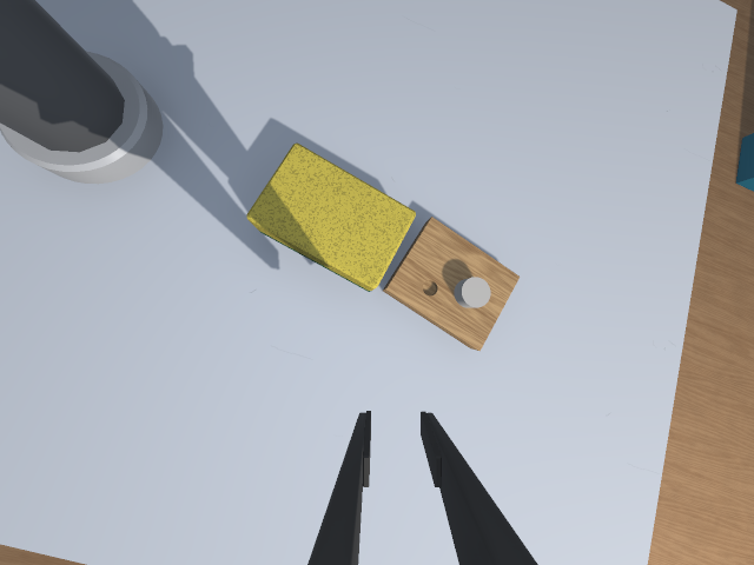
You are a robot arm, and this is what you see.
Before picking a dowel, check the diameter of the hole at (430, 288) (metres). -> 0.012
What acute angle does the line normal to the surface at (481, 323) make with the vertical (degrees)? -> 0
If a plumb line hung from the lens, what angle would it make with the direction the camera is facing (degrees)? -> 10
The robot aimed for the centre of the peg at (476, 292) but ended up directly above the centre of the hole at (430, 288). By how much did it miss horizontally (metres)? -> 0.031
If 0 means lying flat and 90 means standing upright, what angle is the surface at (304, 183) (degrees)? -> 0
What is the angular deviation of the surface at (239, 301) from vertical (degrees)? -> 90
